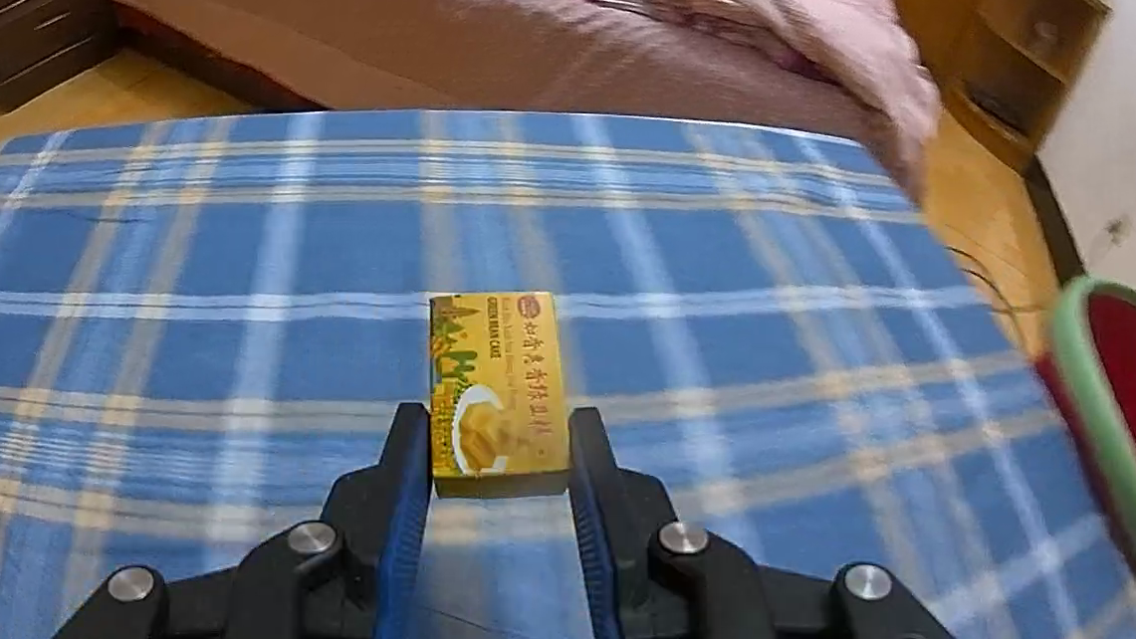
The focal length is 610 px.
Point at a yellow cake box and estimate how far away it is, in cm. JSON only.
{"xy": [497, 393], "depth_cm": 11.6}
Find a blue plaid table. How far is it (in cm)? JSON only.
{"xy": [135, 305], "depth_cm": 20.6}
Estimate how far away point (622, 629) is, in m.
0.066
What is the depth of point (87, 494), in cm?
15.0
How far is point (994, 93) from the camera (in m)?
1.918
